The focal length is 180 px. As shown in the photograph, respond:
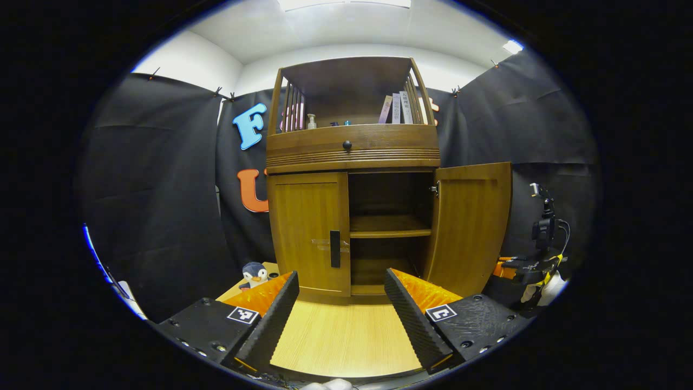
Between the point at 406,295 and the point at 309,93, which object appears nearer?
the point at 406,295

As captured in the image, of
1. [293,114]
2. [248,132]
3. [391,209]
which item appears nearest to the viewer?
[293,114]

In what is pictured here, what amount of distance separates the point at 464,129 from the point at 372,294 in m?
1.248

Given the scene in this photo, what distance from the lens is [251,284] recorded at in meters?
0.513

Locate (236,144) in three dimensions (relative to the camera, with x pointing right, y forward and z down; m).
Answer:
(-0.692, 0.914, -0.390)

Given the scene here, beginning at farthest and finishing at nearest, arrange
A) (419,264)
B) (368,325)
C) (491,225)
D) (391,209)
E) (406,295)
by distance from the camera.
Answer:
(391,209) → (419,264) → (368,325) → (491,225) → (406,295)

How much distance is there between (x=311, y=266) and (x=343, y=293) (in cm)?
16.1

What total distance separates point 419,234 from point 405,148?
0.287m

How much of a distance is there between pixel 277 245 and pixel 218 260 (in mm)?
667

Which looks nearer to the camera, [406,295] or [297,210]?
[406,295]

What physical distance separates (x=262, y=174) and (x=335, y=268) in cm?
73.1

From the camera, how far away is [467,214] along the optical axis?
31.6cm

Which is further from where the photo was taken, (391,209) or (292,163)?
(391,209)

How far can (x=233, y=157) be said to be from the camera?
0.910m

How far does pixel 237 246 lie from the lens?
96.0cm

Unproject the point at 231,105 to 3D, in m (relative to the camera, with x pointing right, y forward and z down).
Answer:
(-0.808, 0.880, -0.753)

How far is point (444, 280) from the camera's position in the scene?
1.225 feet

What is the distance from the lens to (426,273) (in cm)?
47.1

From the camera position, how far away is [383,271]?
70.6cm

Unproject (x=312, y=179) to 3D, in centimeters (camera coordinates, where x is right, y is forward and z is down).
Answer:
(-9.3, 49.3, -5.9)

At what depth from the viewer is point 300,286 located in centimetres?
55.3

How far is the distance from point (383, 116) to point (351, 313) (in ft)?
2.849

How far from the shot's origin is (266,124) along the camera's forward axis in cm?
89.6
